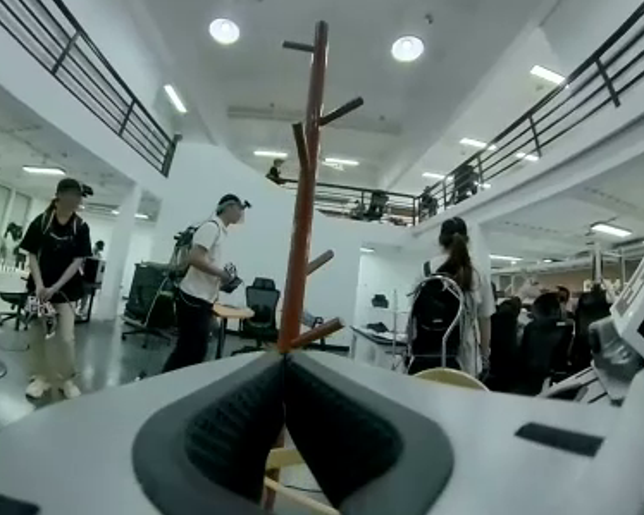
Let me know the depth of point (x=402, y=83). About 5.23 metres.
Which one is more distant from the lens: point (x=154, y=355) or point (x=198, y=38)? Point (x=198, y=38).
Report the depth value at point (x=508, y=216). About 3.88 metres.
